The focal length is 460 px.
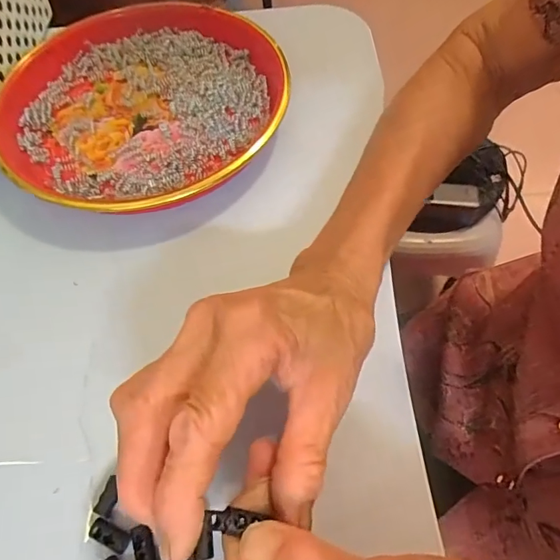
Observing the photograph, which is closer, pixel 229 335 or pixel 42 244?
pixel 229 335

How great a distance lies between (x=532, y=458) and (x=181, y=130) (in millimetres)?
329

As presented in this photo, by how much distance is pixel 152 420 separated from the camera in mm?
162

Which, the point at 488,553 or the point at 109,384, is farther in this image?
the point at 488,553

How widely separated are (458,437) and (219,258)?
0.21 meters

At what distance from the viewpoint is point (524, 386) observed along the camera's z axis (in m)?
0.30

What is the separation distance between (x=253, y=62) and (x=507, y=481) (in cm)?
37.0

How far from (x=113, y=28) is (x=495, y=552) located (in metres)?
0.51

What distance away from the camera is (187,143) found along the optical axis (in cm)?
33.7

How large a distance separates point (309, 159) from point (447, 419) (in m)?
0.22

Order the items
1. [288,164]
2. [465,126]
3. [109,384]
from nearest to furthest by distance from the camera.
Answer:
1. [109,384]
2. [465,126]
3. [288,164]

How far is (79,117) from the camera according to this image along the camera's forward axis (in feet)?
1.18

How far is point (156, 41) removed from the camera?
0.39m

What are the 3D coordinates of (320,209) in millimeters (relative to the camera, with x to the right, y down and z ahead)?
(28, -49, 315)

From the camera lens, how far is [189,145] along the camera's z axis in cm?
33.5

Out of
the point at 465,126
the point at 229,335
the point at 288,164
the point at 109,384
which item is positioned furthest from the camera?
the point at 288,164

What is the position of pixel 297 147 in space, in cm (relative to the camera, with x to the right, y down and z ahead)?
(1.3, -9.9, 33.6)

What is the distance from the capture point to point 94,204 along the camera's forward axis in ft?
0.93

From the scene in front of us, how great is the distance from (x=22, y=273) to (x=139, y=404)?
0.620ft

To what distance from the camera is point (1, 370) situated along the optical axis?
0.883 ft

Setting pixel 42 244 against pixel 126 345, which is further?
pixel 42 244

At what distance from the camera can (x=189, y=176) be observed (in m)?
0.32

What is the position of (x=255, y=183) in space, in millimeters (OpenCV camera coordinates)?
(-18, -68, 322)
